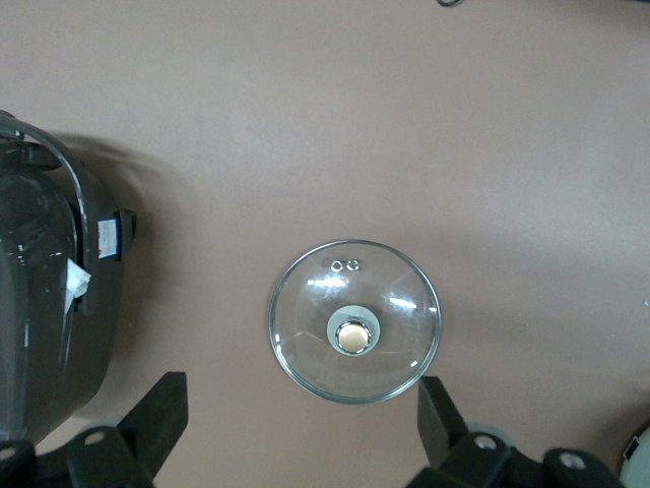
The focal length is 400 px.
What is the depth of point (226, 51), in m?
0.520
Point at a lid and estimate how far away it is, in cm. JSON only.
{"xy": [355, 317], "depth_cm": 51.8}
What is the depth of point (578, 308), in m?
0.544
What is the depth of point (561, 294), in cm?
54.3
